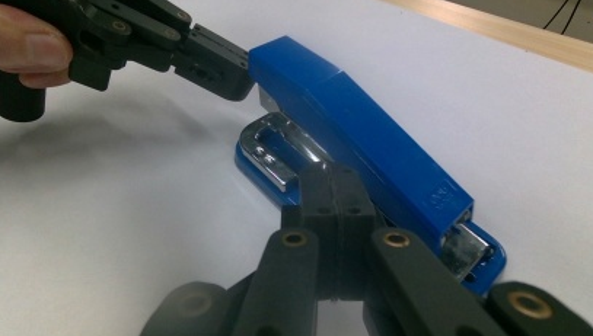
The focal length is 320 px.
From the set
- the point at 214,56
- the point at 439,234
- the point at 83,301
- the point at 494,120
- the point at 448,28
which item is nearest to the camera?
the point at 439,234

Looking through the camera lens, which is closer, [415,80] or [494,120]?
[494,120]

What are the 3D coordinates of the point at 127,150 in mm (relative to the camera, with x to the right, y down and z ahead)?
(-100, -10, 187)

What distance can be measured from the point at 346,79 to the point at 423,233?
0.067 metres

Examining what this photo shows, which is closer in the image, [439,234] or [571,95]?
[439,234]

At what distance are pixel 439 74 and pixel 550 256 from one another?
14.0cm

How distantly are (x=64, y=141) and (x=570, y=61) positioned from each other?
0.392 metres

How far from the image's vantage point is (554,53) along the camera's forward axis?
0.916 ft

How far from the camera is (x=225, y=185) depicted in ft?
0.543

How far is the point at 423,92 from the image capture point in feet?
0.698

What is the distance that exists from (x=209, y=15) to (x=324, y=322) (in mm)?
298

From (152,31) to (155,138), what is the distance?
7.3 centimetres

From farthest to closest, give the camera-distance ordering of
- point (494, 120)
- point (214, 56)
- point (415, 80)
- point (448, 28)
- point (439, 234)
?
point (448, 28) → point (415, 80) → point (494, 120) → point (214, 56) → point (439, 234)

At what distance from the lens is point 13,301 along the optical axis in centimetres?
12.9

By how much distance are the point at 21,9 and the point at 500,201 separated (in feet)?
0.720

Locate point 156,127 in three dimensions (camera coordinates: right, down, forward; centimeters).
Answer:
(-8.8, -2.6, 20.0)

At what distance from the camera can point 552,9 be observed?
3.285 ft

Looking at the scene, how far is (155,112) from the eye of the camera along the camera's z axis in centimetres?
20.9

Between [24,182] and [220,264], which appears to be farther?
[24,182]

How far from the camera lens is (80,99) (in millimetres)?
223

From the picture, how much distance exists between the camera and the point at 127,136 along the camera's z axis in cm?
19.5

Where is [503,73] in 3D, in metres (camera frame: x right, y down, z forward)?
(0.147, -0.068, 0.224)

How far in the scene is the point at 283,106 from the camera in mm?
138
